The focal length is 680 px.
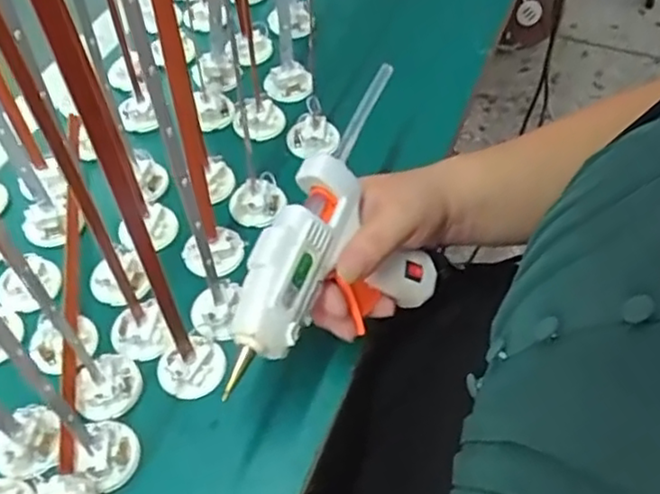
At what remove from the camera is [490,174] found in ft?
1.367

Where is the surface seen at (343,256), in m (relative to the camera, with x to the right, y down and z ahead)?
(0.007, 0.005, 0.347)

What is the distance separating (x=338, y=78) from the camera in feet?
1.793

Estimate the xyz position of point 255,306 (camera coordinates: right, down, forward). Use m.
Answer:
(-0.036, 0.028, 0.324)

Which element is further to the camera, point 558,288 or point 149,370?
point 149,370

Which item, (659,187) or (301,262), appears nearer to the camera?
(659,187)

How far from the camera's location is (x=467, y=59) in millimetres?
548

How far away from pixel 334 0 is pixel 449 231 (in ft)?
0.923

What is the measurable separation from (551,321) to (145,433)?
0.756 feet

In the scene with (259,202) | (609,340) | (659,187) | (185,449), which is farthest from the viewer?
(259,202)

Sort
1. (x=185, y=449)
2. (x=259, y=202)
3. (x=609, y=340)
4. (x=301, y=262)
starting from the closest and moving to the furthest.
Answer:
1. (x=609, y=340)
2. (x=301, y=262)
3. (x=185, y=449)
4. (x=259, y=202)

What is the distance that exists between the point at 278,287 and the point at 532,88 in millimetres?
1367

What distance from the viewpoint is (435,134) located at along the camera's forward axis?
20.09 inches

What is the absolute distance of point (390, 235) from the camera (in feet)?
1.182

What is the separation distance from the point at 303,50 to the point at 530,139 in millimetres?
228

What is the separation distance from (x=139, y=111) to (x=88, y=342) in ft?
0.625

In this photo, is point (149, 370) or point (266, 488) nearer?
point (266, 488)

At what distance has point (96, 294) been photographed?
0.425m

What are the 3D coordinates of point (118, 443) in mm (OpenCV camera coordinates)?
(-115, 107, 368)

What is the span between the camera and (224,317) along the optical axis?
0.409 meters

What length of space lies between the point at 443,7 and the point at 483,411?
1.368 feet

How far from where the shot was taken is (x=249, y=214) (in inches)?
18.11

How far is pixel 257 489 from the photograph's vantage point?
36.2cm
